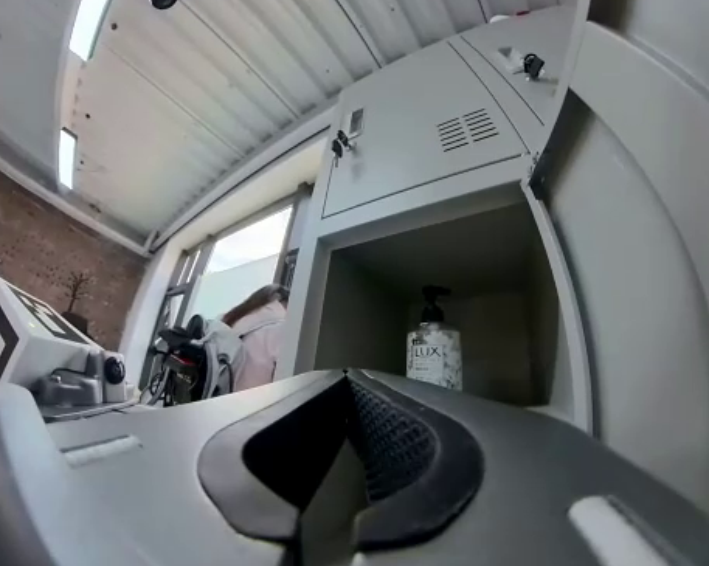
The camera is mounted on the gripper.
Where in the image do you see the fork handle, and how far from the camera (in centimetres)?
This image doesn't seem to have a fork handle in it.
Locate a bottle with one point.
(432, 354)
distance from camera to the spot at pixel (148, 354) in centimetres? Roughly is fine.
about 245 centimetres
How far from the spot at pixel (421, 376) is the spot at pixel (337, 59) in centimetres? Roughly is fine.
about 168 centimetres
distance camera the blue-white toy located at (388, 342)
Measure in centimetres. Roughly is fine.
I can't find the blue-white toy in this picture.
